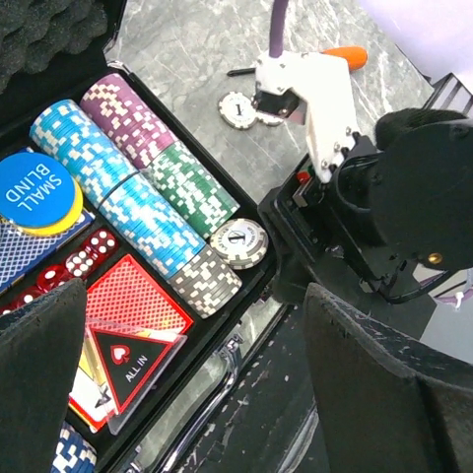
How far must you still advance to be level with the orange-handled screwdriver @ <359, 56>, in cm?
roughly 39.6 cm
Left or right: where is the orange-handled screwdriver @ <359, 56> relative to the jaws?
right
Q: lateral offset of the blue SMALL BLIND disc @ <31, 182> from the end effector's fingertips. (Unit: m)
left 0.107 m
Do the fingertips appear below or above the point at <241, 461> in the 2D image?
above
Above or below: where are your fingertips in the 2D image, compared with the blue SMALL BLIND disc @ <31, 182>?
below
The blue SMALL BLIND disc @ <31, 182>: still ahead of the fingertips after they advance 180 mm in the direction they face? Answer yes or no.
no
